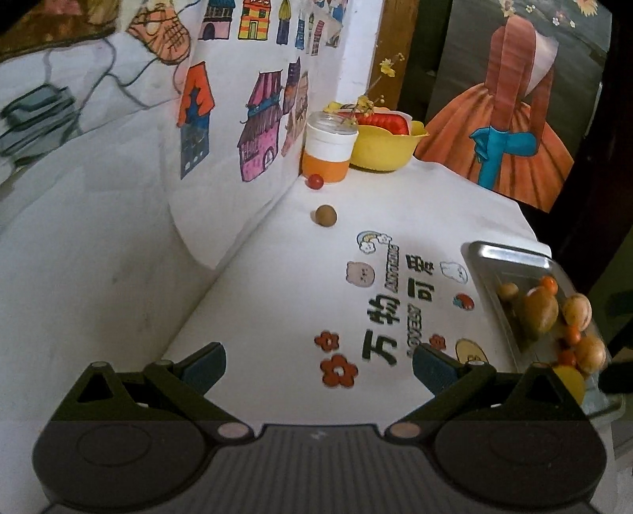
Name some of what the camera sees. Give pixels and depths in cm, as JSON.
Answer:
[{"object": "orange-white jar", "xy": [329, 148], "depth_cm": 42.8}, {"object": "white table", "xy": [276, 276], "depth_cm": 29.8}, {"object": "brown fruit", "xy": [326, 214], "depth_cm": 37.1}, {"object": "metal tray", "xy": [502, 255], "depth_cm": 39.1}, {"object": "red fruit", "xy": [315, 182], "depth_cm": 44.9}]

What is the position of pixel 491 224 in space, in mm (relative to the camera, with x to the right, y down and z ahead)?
(322, -93, 476)

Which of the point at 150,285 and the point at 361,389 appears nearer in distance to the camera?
the point at 150,285

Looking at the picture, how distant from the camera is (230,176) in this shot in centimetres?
24.3

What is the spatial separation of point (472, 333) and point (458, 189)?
1.346 feet

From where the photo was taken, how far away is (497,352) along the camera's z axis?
264 mm

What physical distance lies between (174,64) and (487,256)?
0.44 metres

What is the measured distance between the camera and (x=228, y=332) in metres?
0.24

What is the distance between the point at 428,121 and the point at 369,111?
44.7 centimetres

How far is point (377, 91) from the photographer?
1.926ft

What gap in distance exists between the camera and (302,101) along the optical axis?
36.6cm

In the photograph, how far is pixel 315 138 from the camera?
421mm

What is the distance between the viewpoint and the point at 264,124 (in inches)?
10.38

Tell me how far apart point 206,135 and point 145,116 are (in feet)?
0.22

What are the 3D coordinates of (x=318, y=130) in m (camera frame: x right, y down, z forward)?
(0.000, -0.220, 0.410)

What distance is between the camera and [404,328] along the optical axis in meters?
0.27

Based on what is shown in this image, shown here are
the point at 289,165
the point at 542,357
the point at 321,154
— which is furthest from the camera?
the point at 321,154

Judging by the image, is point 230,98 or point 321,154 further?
point 321,154
